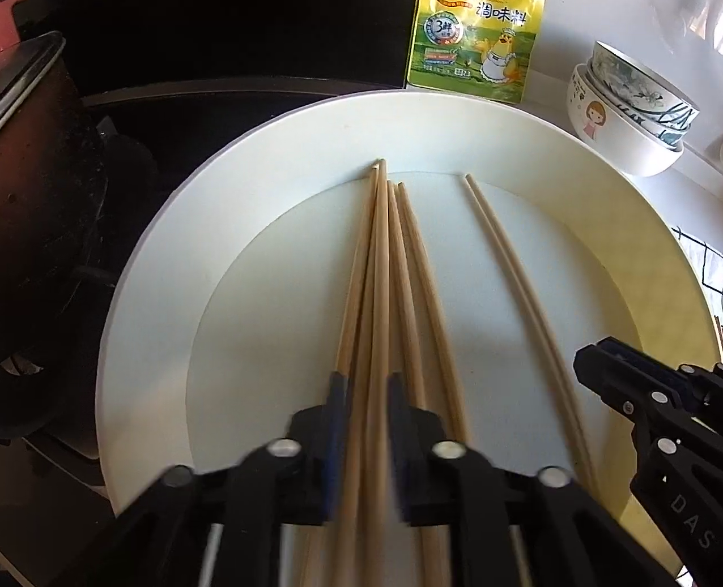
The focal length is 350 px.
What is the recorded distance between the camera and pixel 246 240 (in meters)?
0.176

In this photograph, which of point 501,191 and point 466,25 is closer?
point 501,191

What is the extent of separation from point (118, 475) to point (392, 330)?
5.11 inches

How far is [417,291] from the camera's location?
0.171m

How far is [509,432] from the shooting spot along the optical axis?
14.4 cm

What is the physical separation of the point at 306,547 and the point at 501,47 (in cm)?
40.7

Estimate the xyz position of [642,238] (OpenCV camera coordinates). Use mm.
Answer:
(168, -34, 155)

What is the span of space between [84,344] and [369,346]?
159 millimetres

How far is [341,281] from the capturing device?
6.82 inches

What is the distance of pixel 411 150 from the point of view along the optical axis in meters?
0.192

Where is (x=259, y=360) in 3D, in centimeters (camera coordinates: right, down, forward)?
(-4.7, 3.1, 15.4)

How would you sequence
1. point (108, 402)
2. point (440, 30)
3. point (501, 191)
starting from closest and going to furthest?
point (108, 402)
point (501, 191)
point (440, 30)

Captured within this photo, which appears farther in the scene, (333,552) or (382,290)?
(382,290)

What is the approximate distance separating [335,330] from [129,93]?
0.394m

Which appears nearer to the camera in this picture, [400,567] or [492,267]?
[400,567]

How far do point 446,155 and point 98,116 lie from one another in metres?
0.404

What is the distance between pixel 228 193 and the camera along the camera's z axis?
149mm

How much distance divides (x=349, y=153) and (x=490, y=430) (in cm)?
16.2

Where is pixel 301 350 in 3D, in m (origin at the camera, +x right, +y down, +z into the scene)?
(-0.028, 0.026, 0.157)

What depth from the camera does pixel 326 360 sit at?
15.6 centimetres

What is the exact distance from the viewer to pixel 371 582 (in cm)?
10.8

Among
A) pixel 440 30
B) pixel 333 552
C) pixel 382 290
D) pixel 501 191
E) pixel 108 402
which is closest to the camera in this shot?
pixel 108 402

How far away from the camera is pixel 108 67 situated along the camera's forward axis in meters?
0.262
